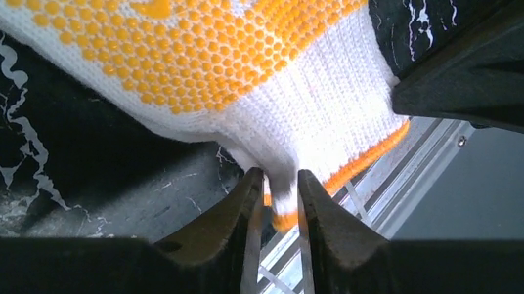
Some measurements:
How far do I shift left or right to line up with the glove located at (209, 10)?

left: 2.3 centimeters

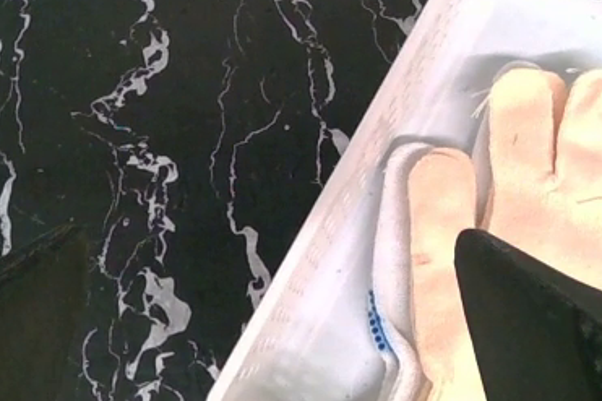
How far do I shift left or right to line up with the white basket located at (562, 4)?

right: 16.0 centimeters

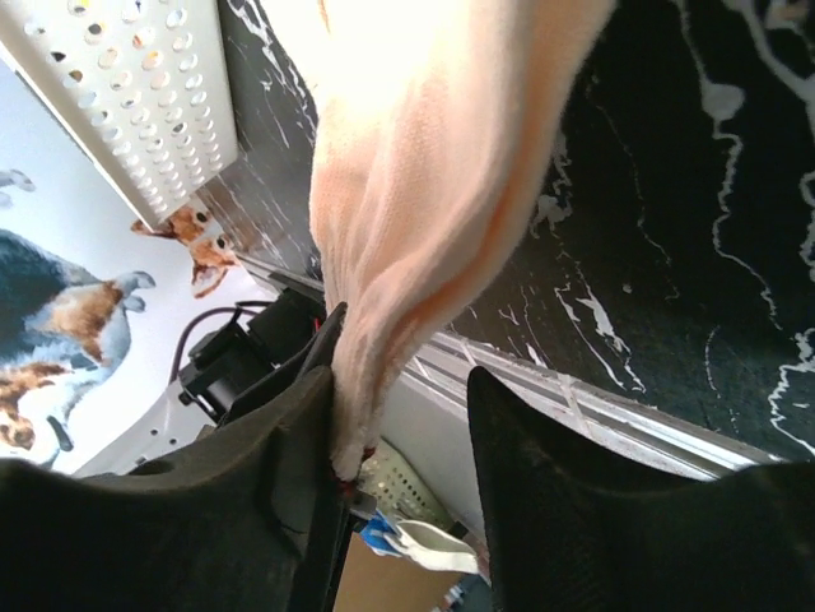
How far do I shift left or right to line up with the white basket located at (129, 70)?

left: 11.4 centimeters

